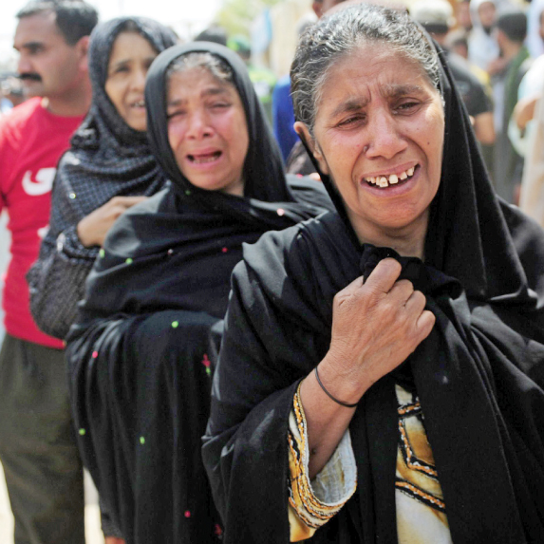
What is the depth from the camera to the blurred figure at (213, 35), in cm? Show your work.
Edges: (194, 38), (227, 44)
Actual size parallel to the image plane ~ 25.8 cm
Apparent size = sqrt((227 - 194)**2 + (44 - 38)**2) = 34 px
Focal length ~ 720 px
Distance from the camera = focal length * actual size / apparent size = 720 * 25.8 / 34 = 546.4 cm
